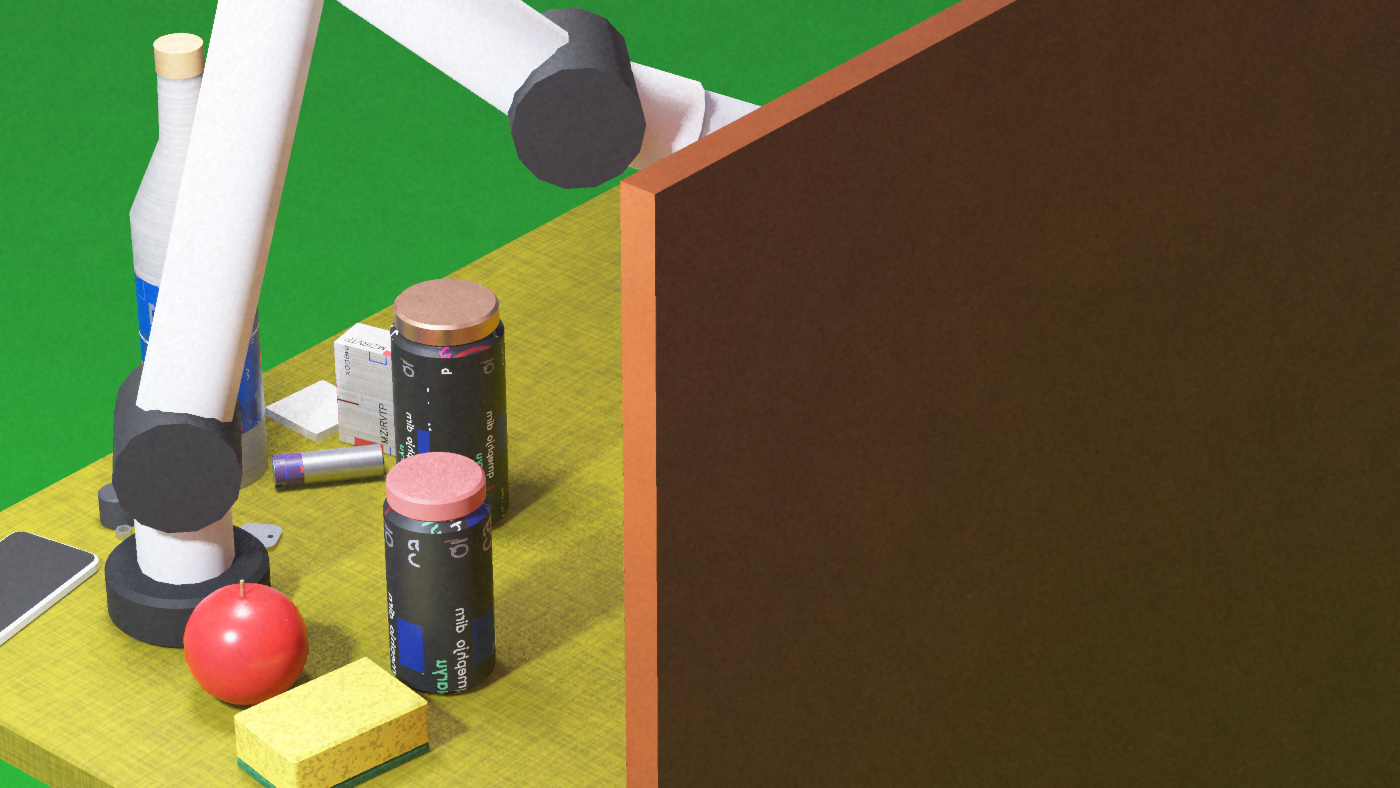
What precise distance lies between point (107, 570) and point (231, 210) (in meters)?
0.268

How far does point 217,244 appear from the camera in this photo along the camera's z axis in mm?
2158

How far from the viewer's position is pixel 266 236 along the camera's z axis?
217.4 cm

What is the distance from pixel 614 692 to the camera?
223.1 centimetres

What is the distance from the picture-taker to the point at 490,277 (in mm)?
2682

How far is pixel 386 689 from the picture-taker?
7.117ft

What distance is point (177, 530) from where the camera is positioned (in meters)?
2.235

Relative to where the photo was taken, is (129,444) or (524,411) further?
(524,411)

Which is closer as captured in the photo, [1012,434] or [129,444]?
[1012,434]

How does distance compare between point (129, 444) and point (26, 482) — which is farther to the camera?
point (26, 482)

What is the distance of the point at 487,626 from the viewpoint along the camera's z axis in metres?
2.218

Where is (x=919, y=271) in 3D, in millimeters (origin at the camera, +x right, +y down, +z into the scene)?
(108, -60, 1850)

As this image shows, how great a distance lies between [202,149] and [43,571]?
0.336 m

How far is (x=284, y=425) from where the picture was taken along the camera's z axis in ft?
8.205

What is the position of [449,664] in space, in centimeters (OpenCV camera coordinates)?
(-14.7, 15.9, 221.1)

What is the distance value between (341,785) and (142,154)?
229.3cm

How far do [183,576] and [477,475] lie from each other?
0.209 metres
